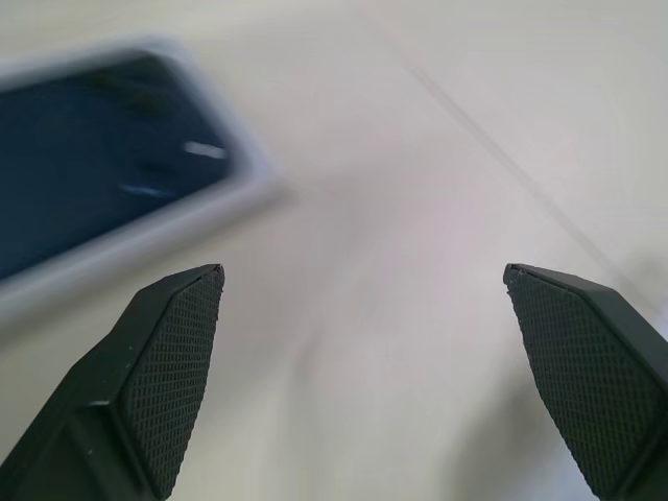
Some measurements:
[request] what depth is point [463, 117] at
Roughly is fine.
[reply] 230 mm
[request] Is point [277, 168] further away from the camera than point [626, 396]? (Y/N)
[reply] Y
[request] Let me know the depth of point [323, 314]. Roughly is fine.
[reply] 156 mm
